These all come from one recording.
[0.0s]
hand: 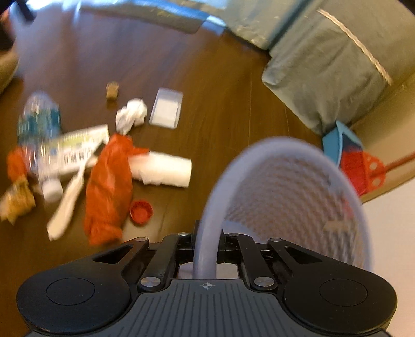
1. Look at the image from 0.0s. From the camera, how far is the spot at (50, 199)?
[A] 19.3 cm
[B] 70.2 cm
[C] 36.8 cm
A
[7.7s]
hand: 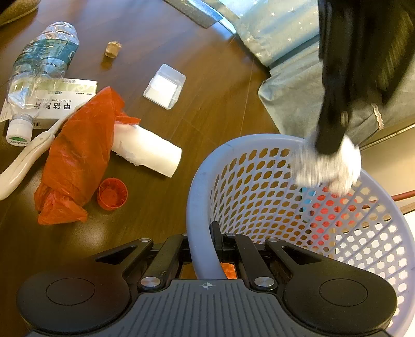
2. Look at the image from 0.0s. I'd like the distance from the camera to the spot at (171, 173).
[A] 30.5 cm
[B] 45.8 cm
A
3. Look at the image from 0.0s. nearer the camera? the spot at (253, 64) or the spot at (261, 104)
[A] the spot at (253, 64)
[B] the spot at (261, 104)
B
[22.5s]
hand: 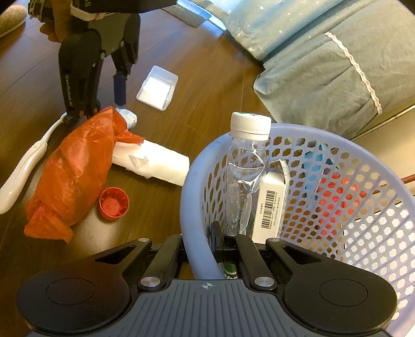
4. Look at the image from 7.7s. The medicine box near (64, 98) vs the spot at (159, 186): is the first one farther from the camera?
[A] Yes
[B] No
B
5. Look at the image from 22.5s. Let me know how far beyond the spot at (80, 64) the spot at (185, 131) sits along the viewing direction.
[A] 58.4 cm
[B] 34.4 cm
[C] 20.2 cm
C
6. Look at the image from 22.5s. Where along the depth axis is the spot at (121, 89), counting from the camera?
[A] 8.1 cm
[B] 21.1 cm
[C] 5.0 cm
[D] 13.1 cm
B
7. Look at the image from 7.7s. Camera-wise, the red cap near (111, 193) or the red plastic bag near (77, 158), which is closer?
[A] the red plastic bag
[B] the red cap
A
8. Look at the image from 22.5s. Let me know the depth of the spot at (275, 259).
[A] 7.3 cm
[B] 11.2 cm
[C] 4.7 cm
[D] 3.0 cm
A
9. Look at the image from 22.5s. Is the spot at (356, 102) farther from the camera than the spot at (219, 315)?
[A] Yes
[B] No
A
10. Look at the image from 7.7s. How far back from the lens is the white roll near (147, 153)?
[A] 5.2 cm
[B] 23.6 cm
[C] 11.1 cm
B
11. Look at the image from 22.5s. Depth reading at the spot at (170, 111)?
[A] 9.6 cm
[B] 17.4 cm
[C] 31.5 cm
C
